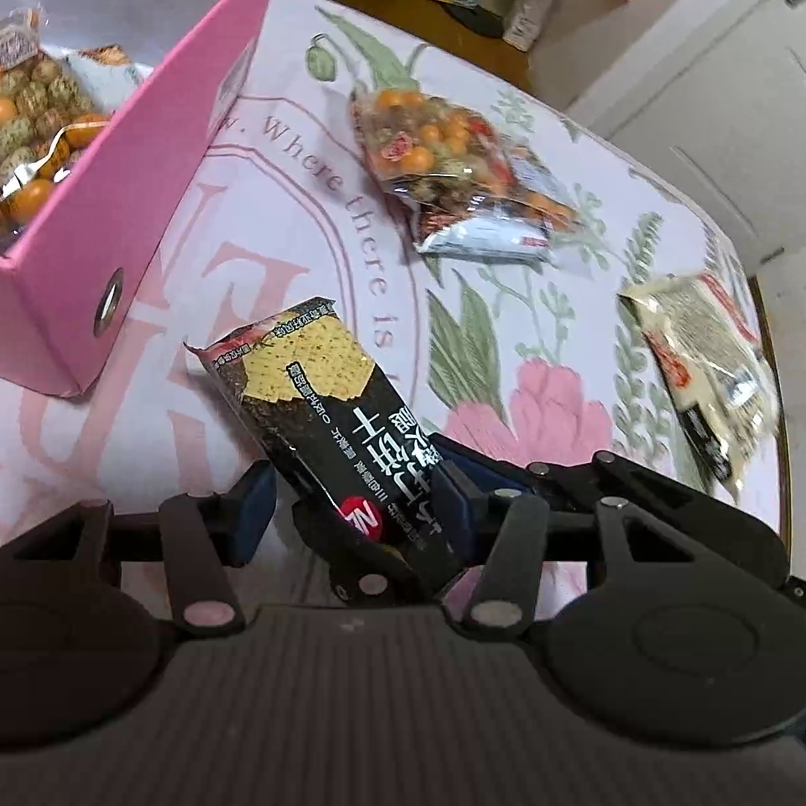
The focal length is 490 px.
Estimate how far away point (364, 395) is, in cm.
16.3
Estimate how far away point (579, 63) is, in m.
1.06
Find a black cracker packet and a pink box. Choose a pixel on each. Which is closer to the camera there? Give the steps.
Black cracker packet: at (326, 416), depth ≈ 15.6 cm
Pink box: at (20, 314), depth ≈ 9.9 cm
Compare the depths: 9.9 < 15.6
Closer to the camera: pink box
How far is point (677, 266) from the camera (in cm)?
36.8
